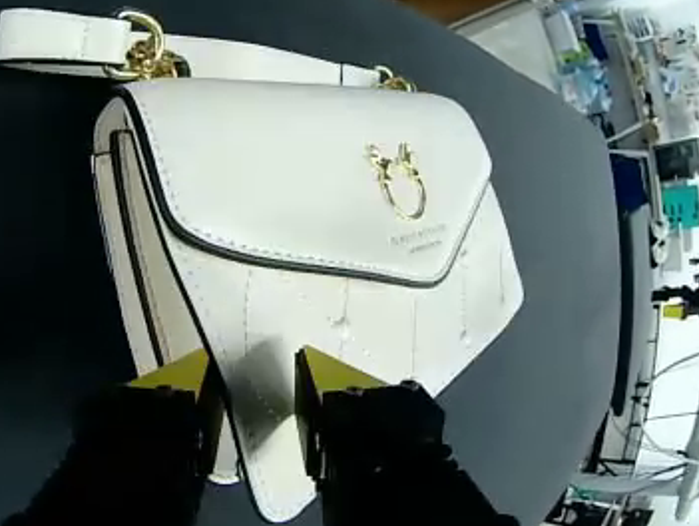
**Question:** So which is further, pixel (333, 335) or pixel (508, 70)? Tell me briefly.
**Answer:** The more distant is pixel (508, 70).

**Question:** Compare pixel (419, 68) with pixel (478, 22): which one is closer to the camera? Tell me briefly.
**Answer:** Pixel (419, 68).

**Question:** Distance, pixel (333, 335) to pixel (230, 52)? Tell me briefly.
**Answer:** The distance is about 14.0 centimetres.

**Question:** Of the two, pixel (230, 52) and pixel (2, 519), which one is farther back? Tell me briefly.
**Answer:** Pixel (230, 52) sits farther back.

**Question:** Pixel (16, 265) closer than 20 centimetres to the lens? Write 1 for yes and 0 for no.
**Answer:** 1

